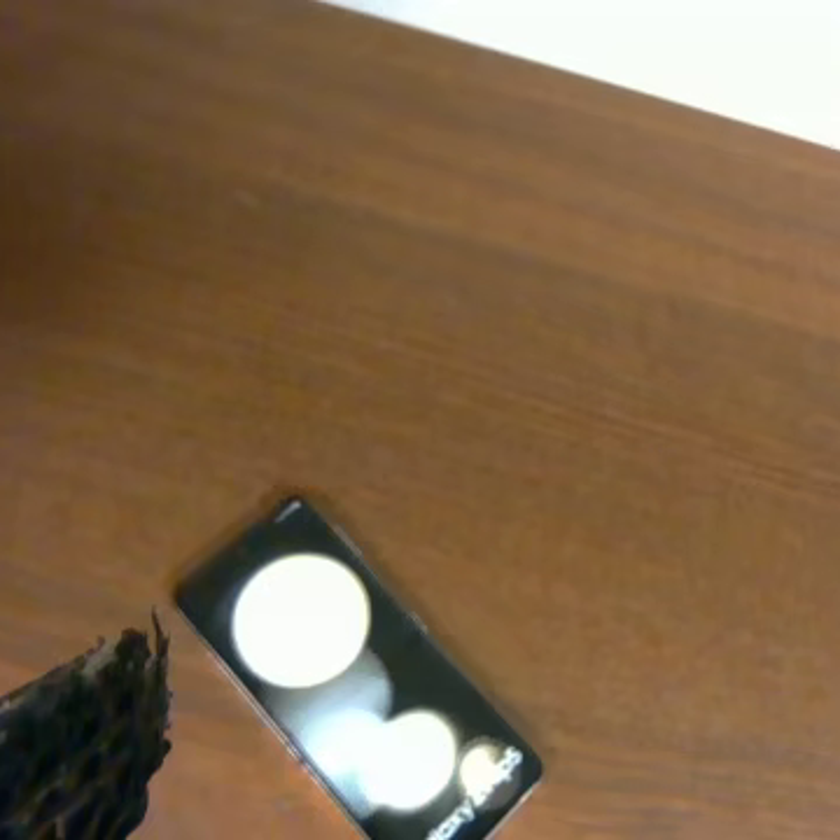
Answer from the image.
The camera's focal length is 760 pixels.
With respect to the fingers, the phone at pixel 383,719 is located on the left.
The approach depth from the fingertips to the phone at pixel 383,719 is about 0.157 m.
